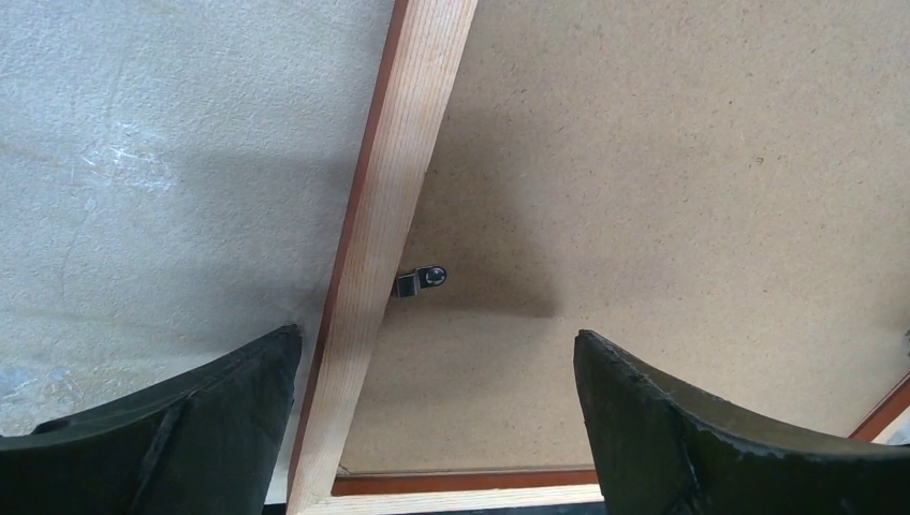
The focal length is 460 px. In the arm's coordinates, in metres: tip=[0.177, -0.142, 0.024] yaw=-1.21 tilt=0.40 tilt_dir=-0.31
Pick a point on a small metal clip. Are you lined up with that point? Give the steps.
Small metal clip: at (427, 276)
Spot straight below the gripper: (430, 317)
Offset right in the image ≈ -0.001 m
Offset up in the image ≈ 0.017 m
Image right, in the arm's axes = (cos(yaw), sin(yaw)) = (cos(-1.21), sin(-1.21)) = (0.353, -0.936)
Image up, in the arm's axes = (-sin(yaw), cos(yaw)) = (0.936, 0.353)
Move = offset right × image right + offset up × image up = -0.001 × (0.353, -0.936) + 0.017 × (0.936, 0.353) = (0.016, 0.007) m
Goal = tip + move = (0.177, -0.142) + (0.016, 0.007) = (0.193, -0.135) m
Length of the move = √(0.016² + 0.007²) = 0.017 m
Lined up (within 0.02 m)? 0.017 < 0.02, so yes
